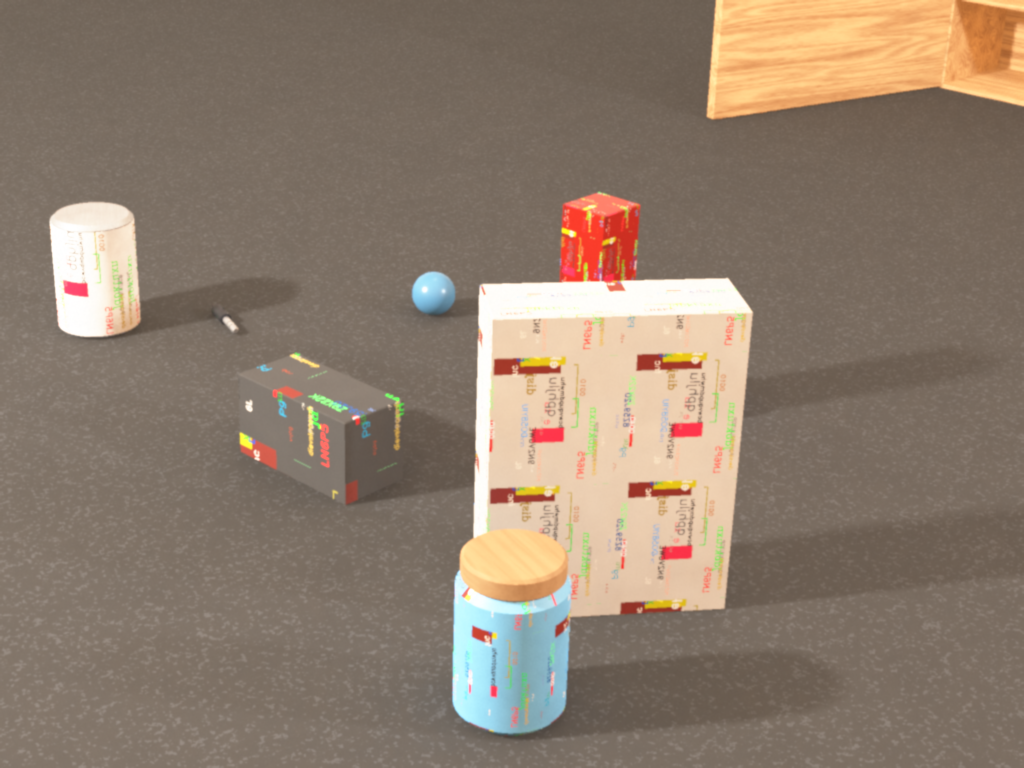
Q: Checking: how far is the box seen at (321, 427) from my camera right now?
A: ~1.3 metres
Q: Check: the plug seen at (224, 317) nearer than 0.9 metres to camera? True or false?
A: False
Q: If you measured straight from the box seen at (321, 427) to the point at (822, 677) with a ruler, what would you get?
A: ~0.4 metres
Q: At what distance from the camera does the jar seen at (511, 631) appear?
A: ~1.0 metres
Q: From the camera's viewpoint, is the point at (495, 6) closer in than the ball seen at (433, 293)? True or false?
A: False
